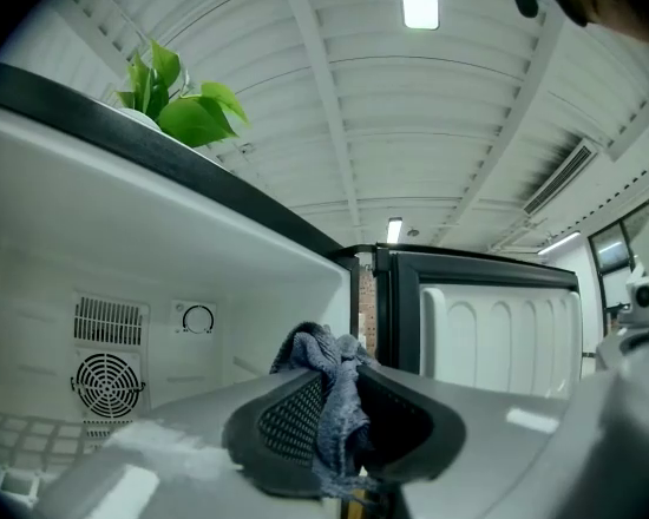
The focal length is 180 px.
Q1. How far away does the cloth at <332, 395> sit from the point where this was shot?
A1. 8.9 cm

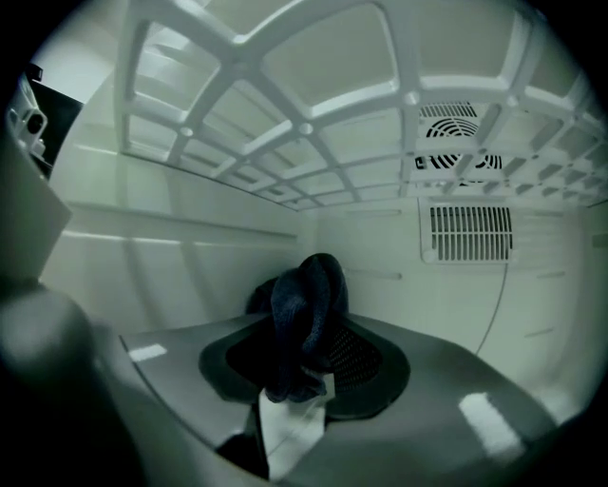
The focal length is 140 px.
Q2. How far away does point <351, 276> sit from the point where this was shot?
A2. 14.2 cm

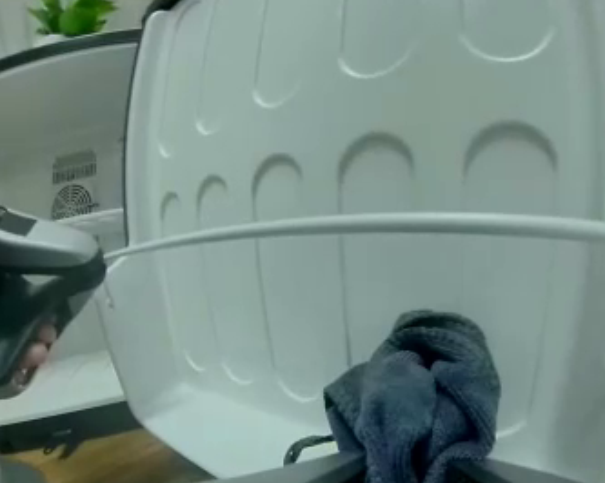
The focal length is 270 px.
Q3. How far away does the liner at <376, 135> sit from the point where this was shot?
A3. 12.5 cm

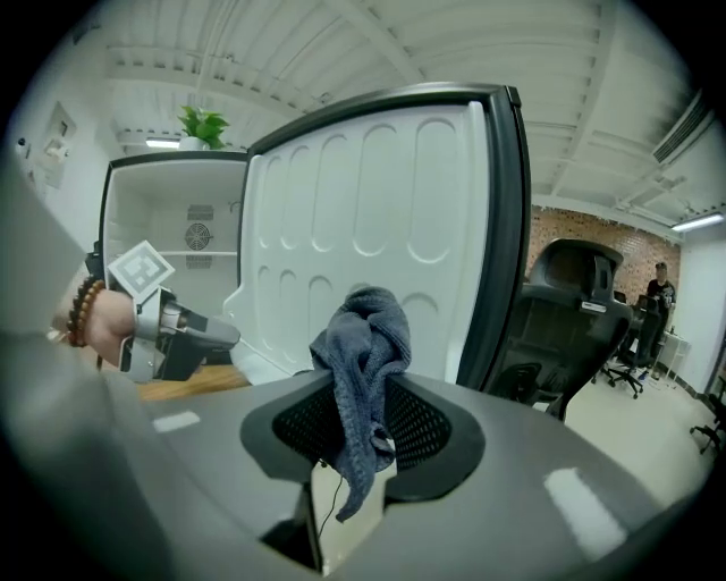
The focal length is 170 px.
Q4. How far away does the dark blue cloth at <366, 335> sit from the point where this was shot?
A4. 9.9 cm

